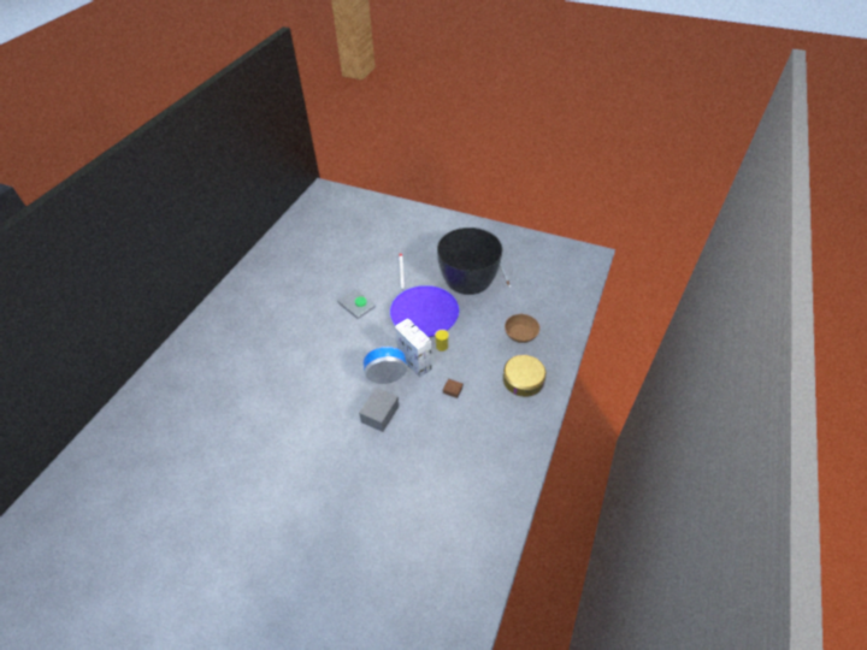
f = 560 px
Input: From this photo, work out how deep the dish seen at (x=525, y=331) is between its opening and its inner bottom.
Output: About 2.2 cm.
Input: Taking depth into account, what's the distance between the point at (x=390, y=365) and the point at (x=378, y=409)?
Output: About 9.1 cm.
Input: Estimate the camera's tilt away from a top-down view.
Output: About 41°.
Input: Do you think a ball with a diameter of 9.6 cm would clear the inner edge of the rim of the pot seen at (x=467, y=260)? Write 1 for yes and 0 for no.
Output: 1
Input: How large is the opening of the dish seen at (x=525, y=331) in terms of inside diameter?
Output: About 7.3 cm.
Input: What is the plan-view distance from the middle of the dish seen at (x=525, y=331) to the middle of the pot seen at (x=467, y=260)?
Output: About 20.6 cm.
